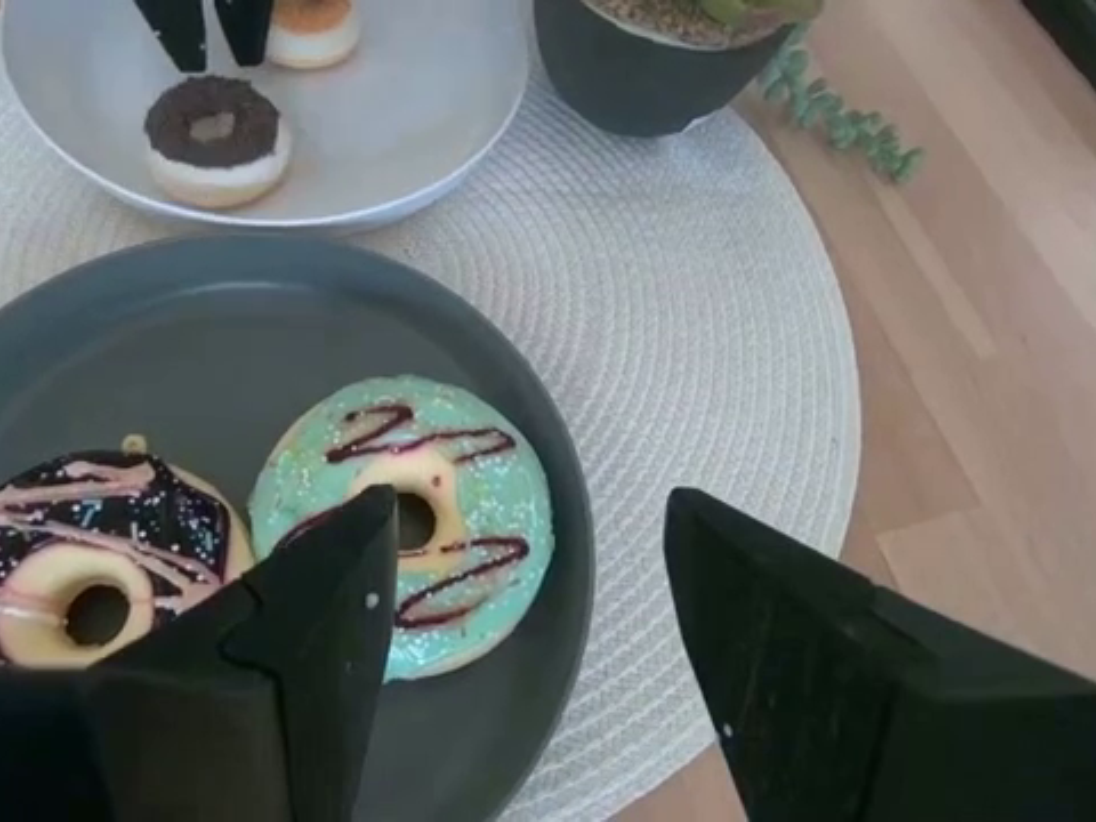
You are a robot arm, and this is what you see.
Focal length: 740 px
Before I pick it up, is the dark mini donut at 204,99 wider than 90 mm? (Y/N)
N.
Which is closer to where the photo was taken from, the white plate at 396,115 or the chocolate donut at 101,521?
chocolate donut
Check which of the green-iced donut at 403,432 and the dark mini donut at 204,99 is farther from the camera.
dark mini donut
